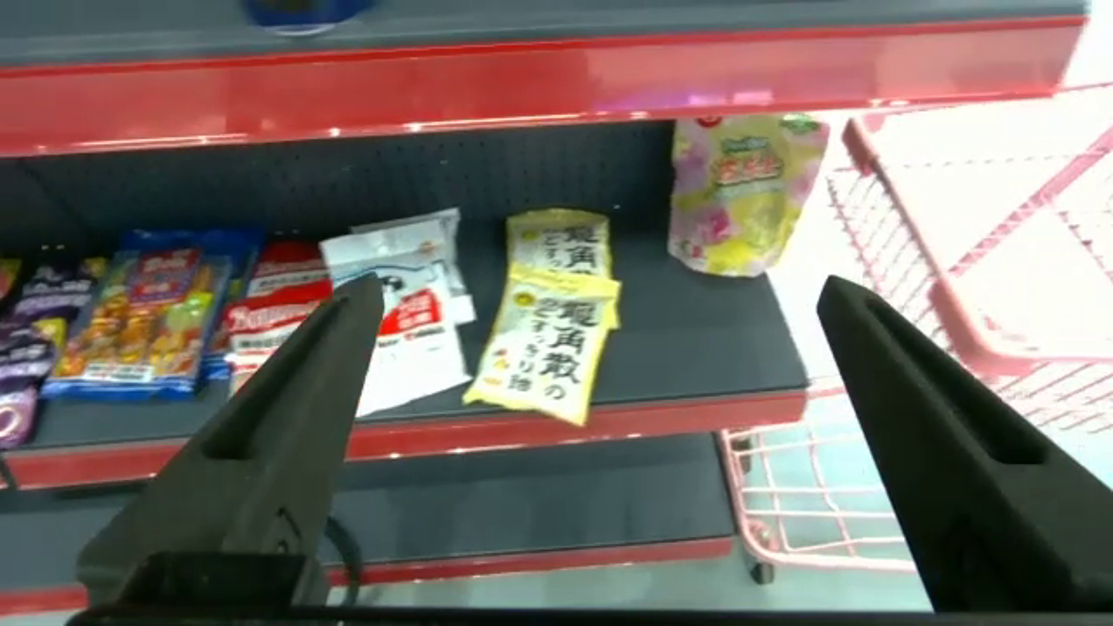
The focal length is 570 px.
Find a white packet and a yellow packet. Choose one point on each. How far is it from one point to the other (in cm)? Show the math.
White packet: at (419, 367), depth ≈ 63.1 cm
Yellow packet: at (534, 376), depth ≈ 62.0 cm
Gap across the image ≈ 12.7 cm
Depth gap = 63.1 - 62.0 = 1.1 cm
Straight-line distance = √(gap across the image² + depth gap²) = √(12.7² + 1.1²) = 12.7 cm
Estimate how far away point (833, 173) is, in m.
0.64
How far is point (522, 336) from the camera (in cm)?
64.9
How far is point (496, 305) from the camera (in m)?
0.70
